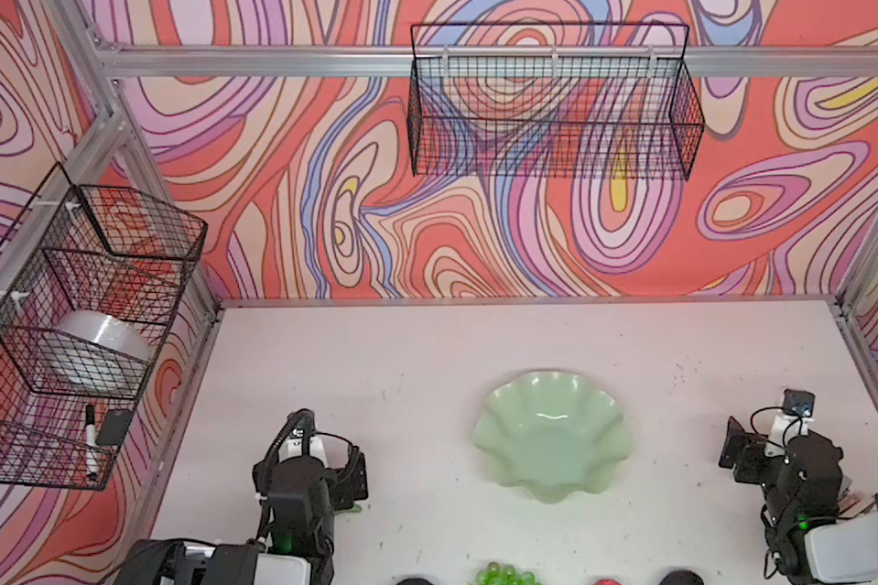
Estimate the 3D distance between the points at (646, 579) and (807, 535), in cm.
24.5
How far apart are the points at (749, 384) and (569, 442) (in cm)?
33.3
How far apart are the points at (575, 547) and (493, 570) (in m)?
0.128
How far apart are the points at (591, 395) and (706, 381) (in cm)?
22.0
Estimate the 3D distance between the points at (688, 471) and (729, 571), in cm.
15.7
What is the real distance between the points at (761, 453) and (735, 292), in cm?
48.8
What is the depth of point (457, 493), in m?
0.998
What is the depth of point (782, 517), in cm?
77.9
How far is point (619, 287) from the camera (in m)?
1.269
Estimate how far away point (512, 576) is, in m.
0.883
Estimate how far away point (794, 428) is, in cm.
83.4
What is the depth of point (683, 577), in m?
0.858
